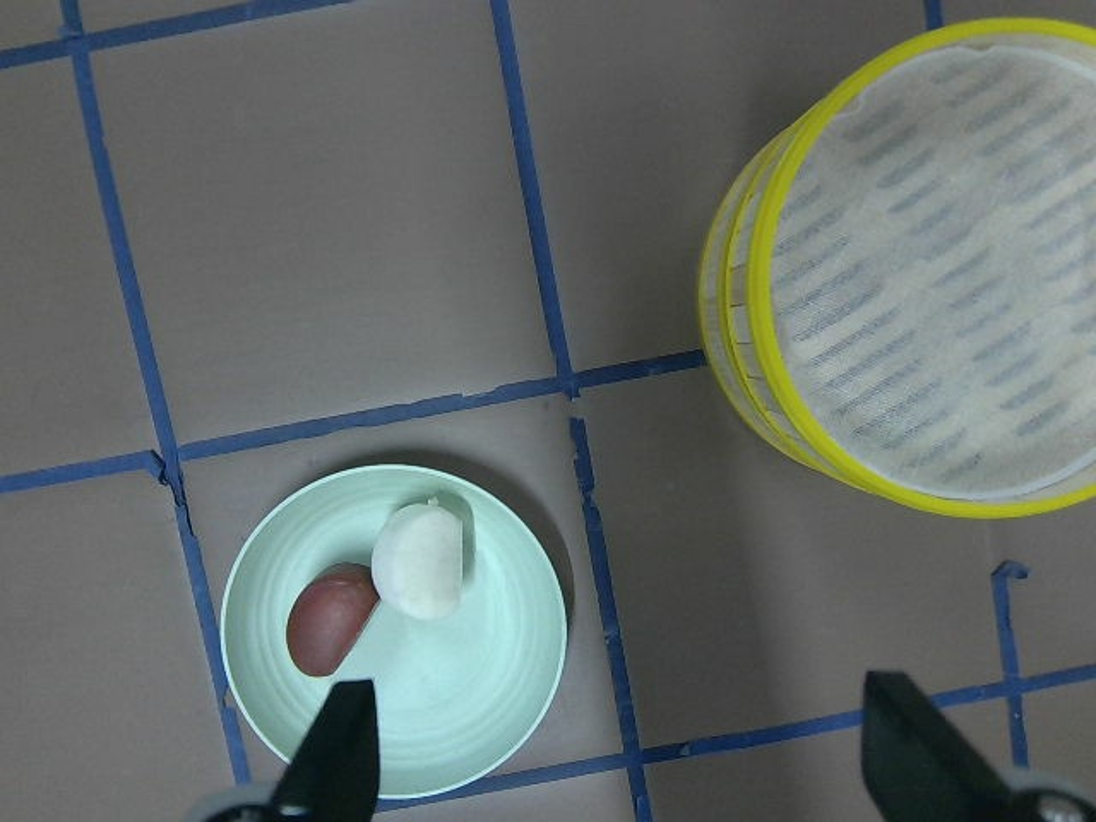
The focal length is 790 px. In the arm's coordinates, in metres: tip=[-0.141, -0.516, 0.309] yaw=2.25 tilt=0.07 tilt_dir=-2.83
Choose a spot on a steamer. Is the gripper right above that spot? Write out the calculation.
Steamer: at (925, 257)
Going straight down, the gripper lands at: (564, 483)
Gap right in the image ≈ 0.172 m
Gap up in the image ≈ 0.119 m
Image right, in the arm's axes = (cos(yaw), sin(yaw)) = (cos(2.25), sin(2.25)) = (-0.628, 0.778)
Image up, in the arm's axes = (-sin(yaw), cos(yaw)) = (-0.778, -0.628)
Move = gap right × image right + gap up × image up = 0.172 × (-0.628, 0.778) + 0.119 × (-0.778, -0.628) = (-0.201, 0.059) m
Goal = tip + move = (-0.141, -0.516) + (-0.201, 0.059) = (-0.342, -0.457) m
Distance to move = √((-0.201)² + 0.059²) = 0.209 m
Lined up (within 0.02 m)? 0.209 ≥ 0.02, so no
